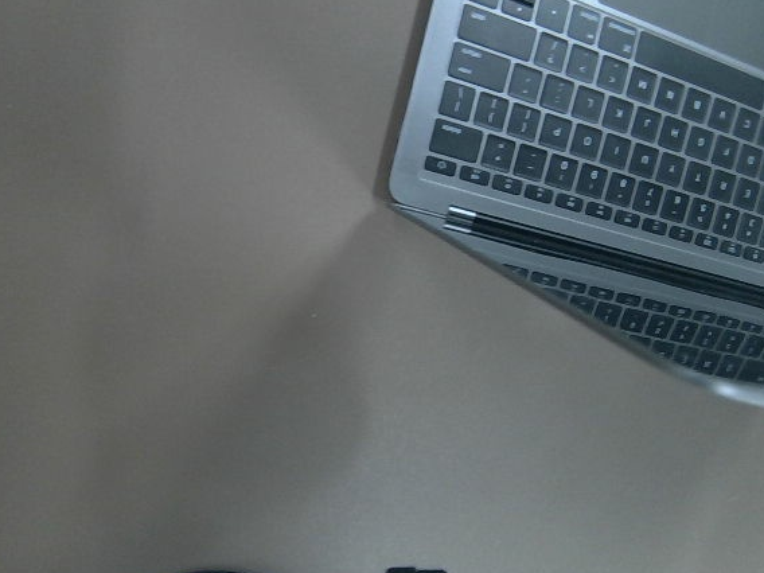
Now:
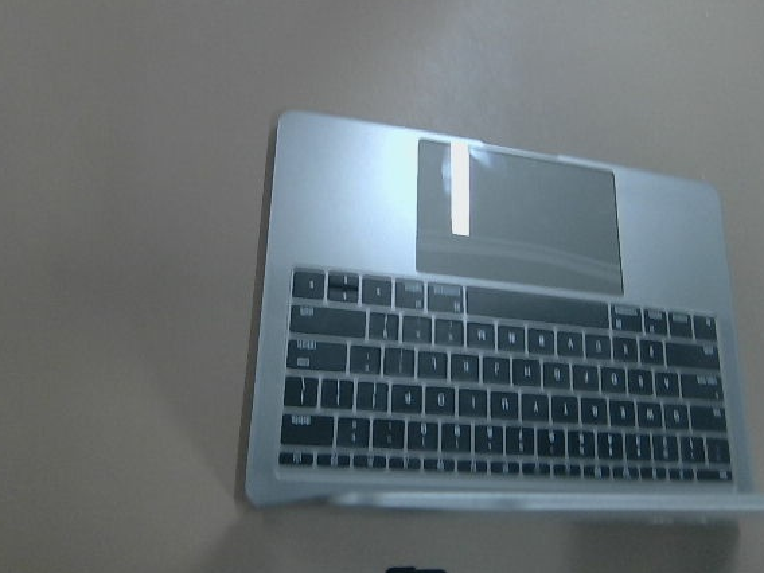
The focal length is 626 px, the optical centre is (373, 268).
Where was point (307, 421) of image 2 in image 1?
[457, 131]
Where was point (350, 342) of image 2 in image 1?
[514, 59]
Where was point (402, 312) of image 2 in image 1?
[572, 41]
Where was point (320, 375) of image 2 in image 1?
[479, 88]
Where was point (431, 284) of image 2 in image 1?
[607, 19]
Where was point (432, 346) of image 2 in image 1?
[593, 84]
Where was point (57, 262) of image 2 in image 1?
out of view
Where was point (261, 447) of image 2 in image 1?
[410, 146]
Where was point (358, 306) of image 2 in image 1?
[530, 23]
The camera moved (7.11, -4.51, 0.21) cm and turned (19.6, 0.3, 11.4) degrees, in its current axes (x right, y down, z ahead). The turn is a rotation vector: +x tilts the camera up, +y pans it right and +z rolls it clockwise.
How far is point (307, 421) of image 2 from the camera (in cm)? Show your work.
In image 1: (457, 131)
Lens distortion: small
Without the rotation = (457, 131) rotated by (-19.6, -0.3, -11.4) degrees = (445, 333)
Disparity in x = 445 - 307 = 138 px
Pixels from centre = 445 - 373 = 72 px
Depth = (focal length * move right - pixels from centre * move ahead) / disparity = (626 * 7.11 - 72 * 0.21) / 138 = (4450.86 - 15.12) / 138 = 4435.74 / 138 = 32.1 cm
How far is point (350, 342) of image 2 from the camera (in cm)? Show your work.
In image 1: (514, 59)
Lens distortion: small
Without the rotation = (514, 59) rotated by (-19.6, -0.3, -11.4) degrees = (482, 258)
Disparity in x = 482 - 350 = 132 px
Pixels from centre = 482 - 373 = 109 px
Depth = (focal length * move right - pixels from centre * move ahead) / disparity = (626 * 7.11 - 109 * 0.21) / 132 = (4450.86 - 22.89) / 132 = 4427.97 / 132 = 33.5 cm
